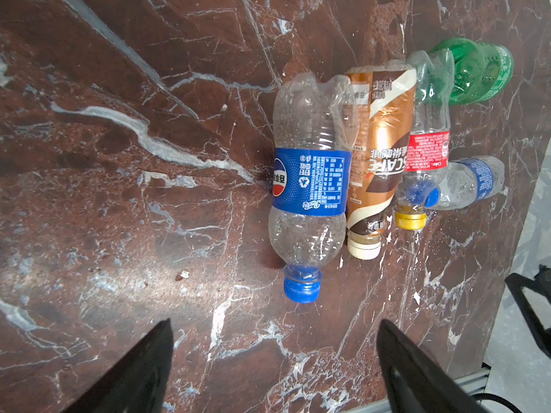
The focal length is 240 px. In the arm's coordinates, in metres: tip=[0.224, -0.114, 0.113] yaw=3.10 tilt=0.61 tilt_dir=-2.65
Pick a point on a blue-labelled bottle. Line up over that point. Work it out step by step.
Blue-labelled bottle: pixel (315, 110)
Going straight down, the gripper lands at: (199, 248)
Gap right in the picture ≈ 0.061 m
Gap up in the picture ≈ 0.092 m
Picture right, in the arm's axes = (cos(yaw), sin(yaw)) = (cos(3.10), sin(3.10)) = (-0.999, 0.042)
Picture up, in the arm's axes = (-sin(yaw), cos(yaw)) = (-0.042, -0.999)
Move = gap right × picture right + gap up × picture up = 0.061 × (-0.999, 0.042) + 0.092 × (-0.042, -0.999) = (-0.065, -0.089) m
New position = tip + move = (0.224, -0.114) + (-0.065, -0.089) = (0.159, -0.203) m
Distance to move = √((-0.065)² + (-0.089)²) = 0.110 m
Lined up already (within 0.02 m)? 0.110 ≥ 0.02, so no
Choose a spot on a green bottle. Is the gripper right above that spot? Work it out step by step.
Green bottle: pixel (484, 61)
Going straight down, the gripper lands at: (199, 248)
Gap right in the picture ≈ 0.271 m
Gap up in the picture ≈ 0.152 m
Picture right, in the arm's axes = (cos(yaw), sin(yaw)) = (cos(3.10), sin(3.10)) = (-0.999, 0.042)
Picture up, in the arm's axes = (-sin(yaw), cos(yaw)) = (-0.042, -0.999)
Move = gap right × picture right + gap up × picture up = 0.271 × (-0.999, 0.042) + 0.152 × (-0.042, -0.999) = (-0.277, -0.140) m
New position = tip + move = (0.224, -0.114) + (-0.277, -0.140) = (-0.053, -0.254) m
Distance to move = √((-0.277)² + (-0.140)²) = 0.310 m
Lined up (within 0.02 m)? 0.310 ≥ 0.02, so no
